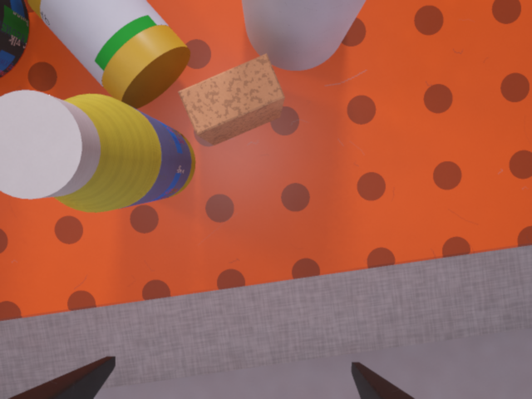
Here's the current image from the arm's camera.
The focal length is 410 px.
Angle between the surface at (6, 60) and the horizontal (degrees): 90
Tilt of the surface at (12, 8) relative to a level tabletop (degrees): 90
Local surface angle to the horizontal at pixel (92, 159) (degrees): 90
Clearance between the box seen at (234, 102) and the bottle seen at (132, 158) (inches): 0.5
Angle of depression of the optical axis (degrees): 87
